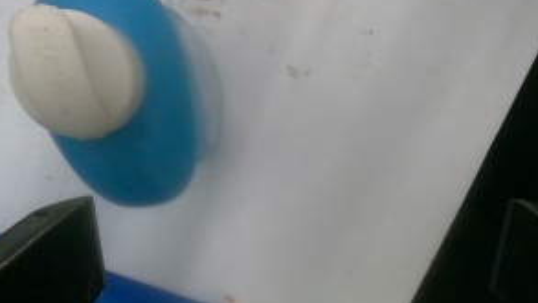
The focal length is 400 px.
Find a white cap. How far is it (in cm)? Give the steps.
Position in the image: (74, 63)
Opposite edges: (77, 11), (77, 136)
Size in the image = 136 - 11 = 125 px
Real size ≈ 3.2 cm
Depth = focal length · real size / size in the image = 400 · 3.2 / 125 = 10.2 cm
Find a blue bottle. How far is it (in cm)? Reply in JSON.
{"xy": [107, 74], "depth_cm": 10.3}
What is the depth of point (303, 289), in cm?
32.8
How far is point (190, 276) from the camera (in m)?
0.324
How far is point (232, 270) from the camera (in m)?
0.323
